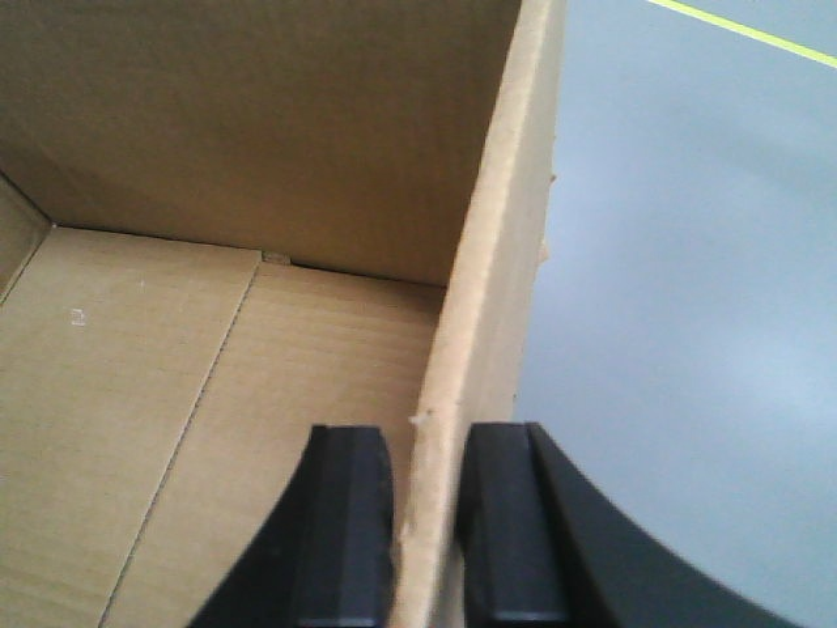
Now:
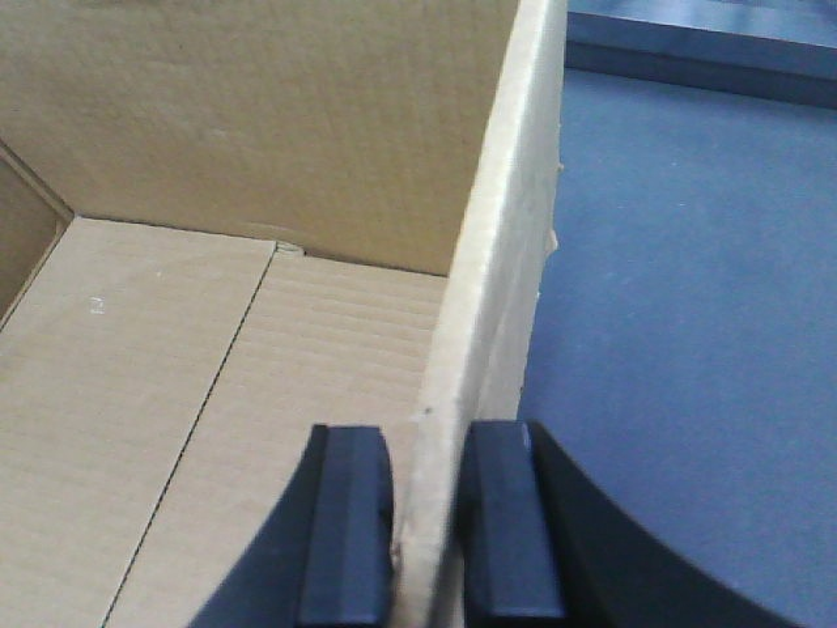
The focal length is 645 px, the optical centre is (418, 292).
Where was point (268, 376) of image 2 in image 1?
[254, 383]
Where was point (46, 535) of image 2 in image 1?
[19, 551]
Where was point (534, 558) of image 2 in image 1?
on the gripper
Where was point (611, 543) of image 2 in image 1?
on the gripper
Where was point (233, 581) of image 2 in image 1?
on the gripper
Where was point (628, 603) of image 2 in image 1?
on the gripper
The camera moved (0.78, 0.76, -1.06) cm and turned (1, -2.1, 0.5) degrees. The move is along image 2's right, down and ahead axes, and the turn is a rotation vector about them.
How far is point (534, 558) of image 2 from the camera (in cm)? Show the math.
In image 1: it moves with the camera, so can't triangulate
Depth ≈ 7.7 cm
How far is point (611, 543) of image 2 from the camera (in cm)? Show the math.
In image 1: it moves with the camera, so can't triangulate
Depth ≈ 7.5 cm
